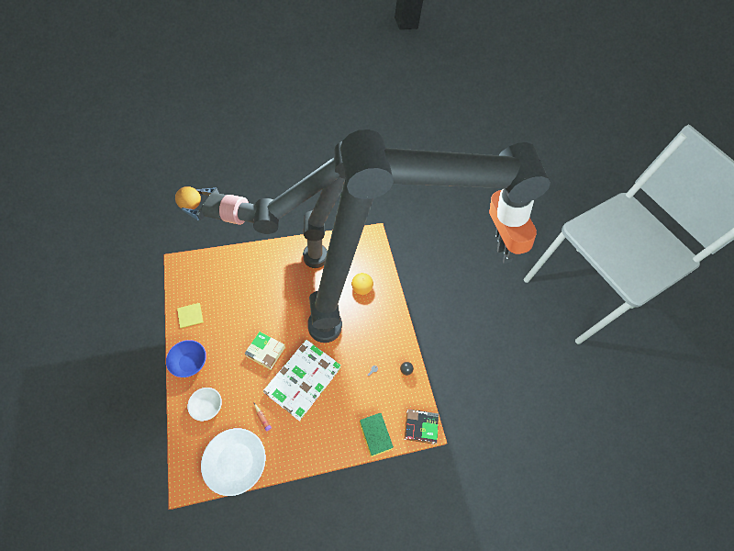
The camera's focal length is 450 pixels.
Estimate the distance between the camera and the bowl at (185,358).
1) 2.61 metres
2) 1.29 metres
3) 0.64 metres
2
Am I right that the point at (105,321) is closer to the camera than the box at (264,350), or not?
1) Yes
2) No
2
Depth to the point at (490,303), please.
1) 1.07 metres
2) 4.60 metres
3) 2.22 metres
3
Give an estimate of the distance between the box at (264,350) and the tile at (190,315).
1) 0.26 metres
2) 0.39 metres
1
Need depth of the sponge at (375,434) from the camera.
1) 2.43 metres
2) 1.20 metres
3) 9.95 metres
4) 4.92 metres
2
